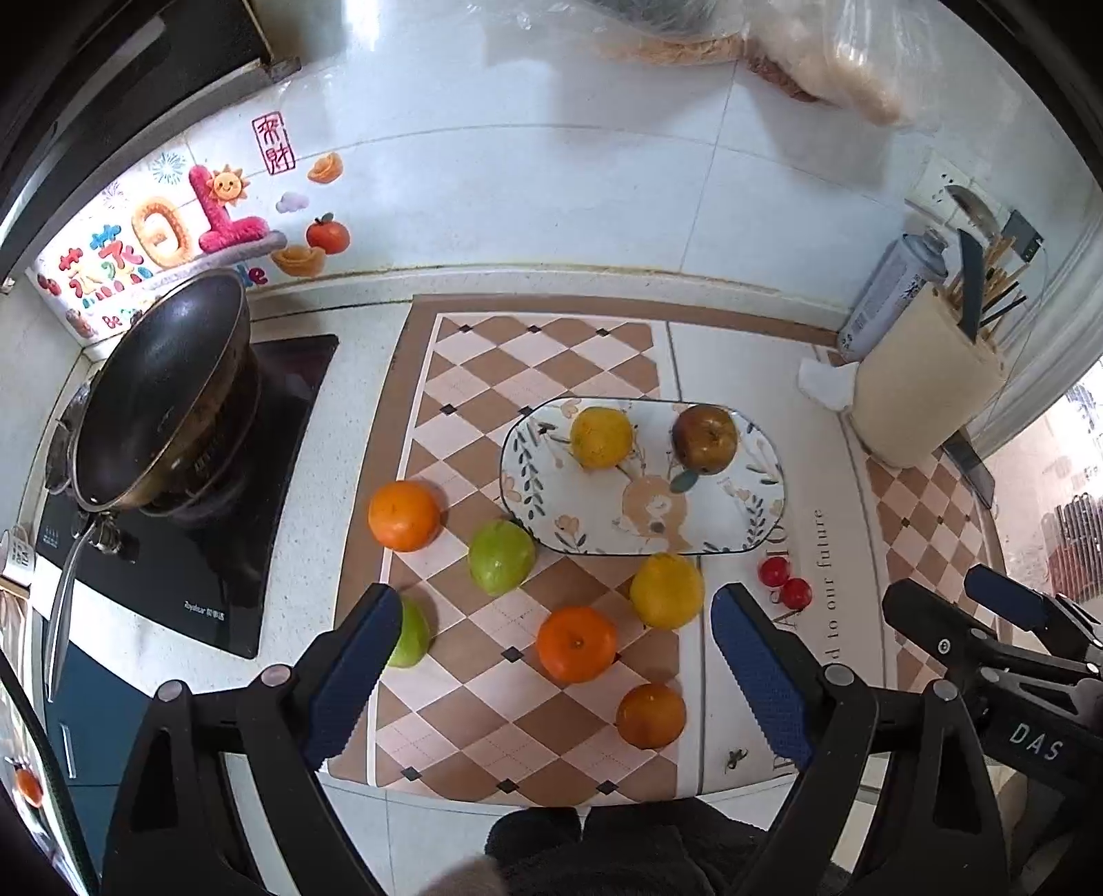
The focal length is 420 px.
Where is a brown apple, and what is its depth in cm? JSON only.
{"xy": [705, 438], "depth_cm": 35.8}
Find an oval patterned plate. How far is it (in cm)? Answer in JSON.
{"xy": [752, 511], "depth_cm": 38.1}
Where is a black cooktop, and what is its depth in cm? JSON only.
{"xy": [207, 586], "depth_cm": 33.0}
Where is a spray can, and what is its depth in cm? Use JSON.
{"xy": [890, 293], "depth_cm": 37.4}
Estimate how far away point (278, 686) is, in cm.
6.4
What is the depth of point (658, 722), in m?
0.263
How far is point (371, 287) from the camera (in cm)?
48.7
